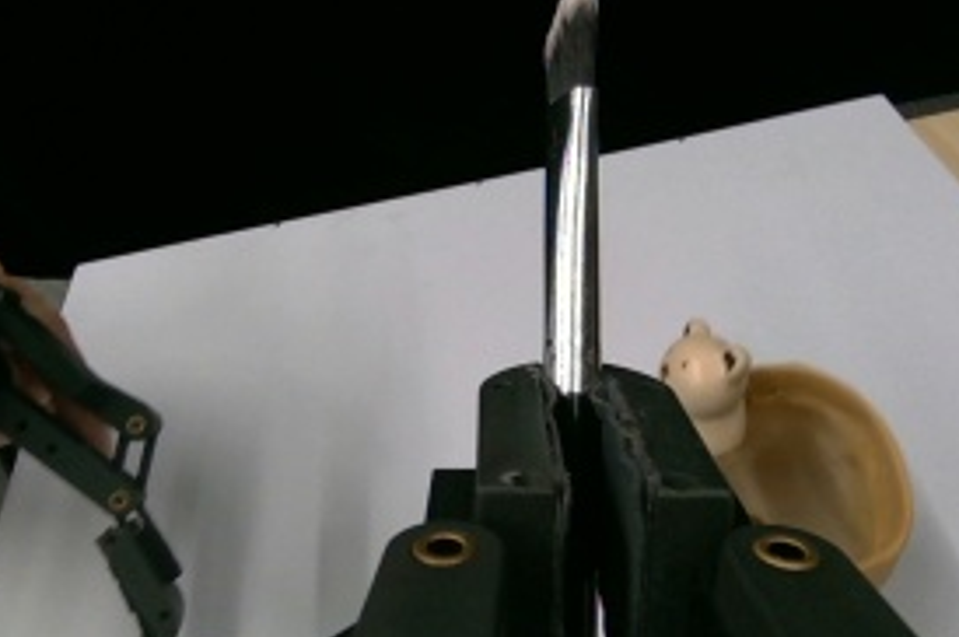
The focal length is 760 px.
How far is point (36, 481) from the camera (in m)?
0.37
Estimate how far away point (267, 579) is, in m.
0.32
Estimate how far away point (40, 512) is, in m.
0.36
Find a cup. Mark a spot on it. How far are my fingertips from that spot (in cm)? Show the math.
Where the fingertips would meet: pixel (553, 415), depth ≈ 11.2 cm
Cup: pixel (803, 460), depth ≈ 26.5 cm
Ahead = object depth - fingertip depth = 26.5 - 11.2 = 15.3 cm
Right of the fingertips ≈ 9.9 cm
Down from the fingertips ≈ 2.5 cm
Distance = √(ahead² + right² + down²) = √(15.3² + 9.9² + 2.5²) = 18.4 cm
